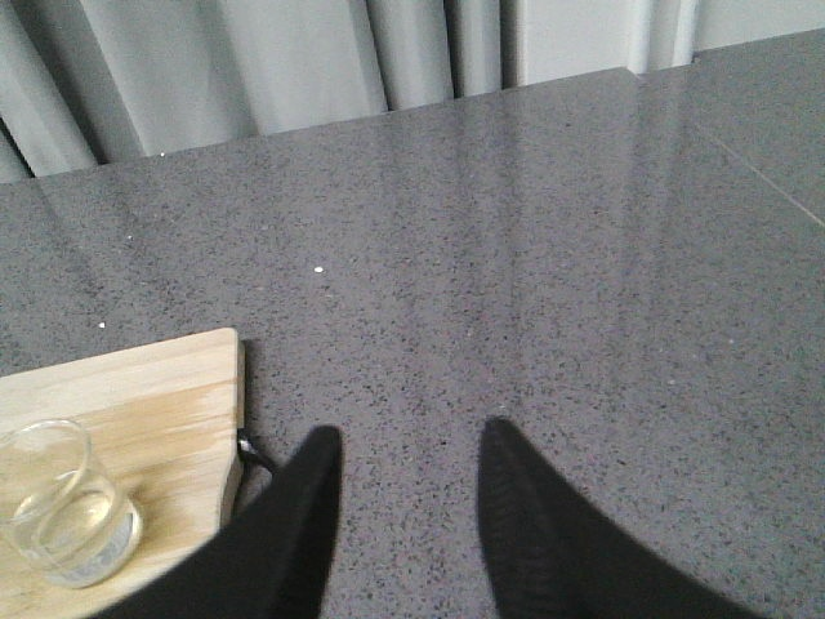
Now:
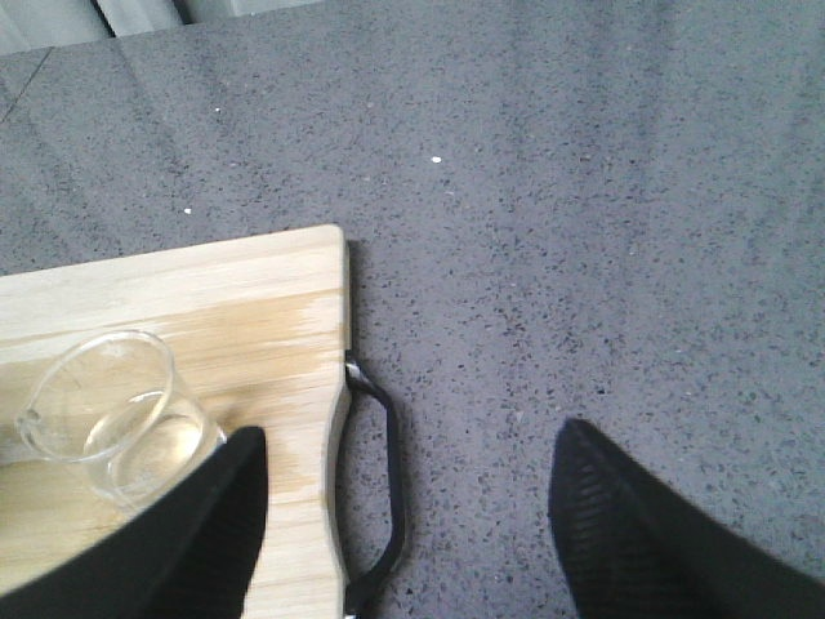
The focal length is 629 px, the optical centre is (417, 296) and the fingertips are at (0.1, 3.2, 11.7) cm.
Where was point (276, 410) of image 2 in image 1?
[177, 482]
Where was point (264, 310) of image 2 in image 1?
[168, 402]
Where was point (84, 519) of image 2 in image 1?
[9, 588]
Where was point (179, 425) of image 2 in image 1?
[93, 500]
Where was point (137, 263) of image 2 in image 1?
[55, 372]
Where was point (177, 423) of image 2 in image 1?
[92, 498]
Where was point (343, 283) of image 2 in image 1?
[237, 374]
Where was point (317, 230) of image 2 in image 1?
[216, 332]
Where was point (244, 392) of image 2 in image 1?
[150, 471]
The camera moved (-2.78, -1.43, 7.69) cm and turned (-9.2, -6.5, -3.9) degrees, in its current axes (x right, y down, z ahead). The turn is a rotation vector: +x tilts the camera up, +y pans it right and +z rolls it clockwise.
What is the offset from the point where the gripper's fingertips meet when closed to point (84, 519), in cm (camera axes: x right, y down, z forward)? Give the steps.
Match in image 1: (9, 588)
Lens distortion: small
Without the rotation = (9, 588) rotated by (9.2, 6.5, 3.9) degrees = (109, 437)
Shift in y = 437 − 519 = -82 px
Pixels from centre = 437 − 296 = 141 px
Depth = (focal length × move down − pixels from centre × move ahead) ÷ shift = (629 × (-1.43) − 141 × 7.69) ÷ (-82) = (-899.47 − 1084.29) ÷ (-82) = -1983.76 ÷ (-82) = 24.2 cm
Right of the camera ≈ -12.7 cm
Down from the camera ≈ 8.4 cm
From the fingertips = (right, down, depth) − fingertips = (-12.7, 8.4, 24.2) − (0.1, 3.2, 11.7) = (-12.8, 5.2, 12.5) cm
Would closing now pinch that exact spot? no
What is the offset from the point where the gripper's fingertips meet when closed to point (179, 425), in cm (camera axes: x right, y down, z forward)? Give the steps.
Match in image 1: (93, 500)
Lens distortion: small
Without the rotation = (93, 500) rotated by (9.2, 6.5, 3.9) degrees = (179, 368)
Shift in y = 368 − 425 = -57 px
Pixels from centre = 368 − 296 = 72 px
Depth = (focal length × move down − pixels from centre × move ahead) ÷ shift = (629 × (-1.43) − 72 × 7.69) ÷ (-57) = (-899.47 − 553.68) ÷ (-57) = -1453.15 ÷ (-57) = 25.5 cm
Right of the camera = (x − centre x) × depth ÷ focal length = (179 − 417) × 25.5 ÷ 629 = -9.6 cm
Down from the camera = (y − centre y) × depth ÷ focal length = (425 − 296) × 25.5 ÷ 629 = 5.2 cm
From the fingertips = (right, down, depth) − fingertips = (-9.6, 5.2, 25.5) − (0.1, 3.2, 11.7) = (-9.7, 2.0, 13.8) cm
Would closing now pinch that exact spot? no
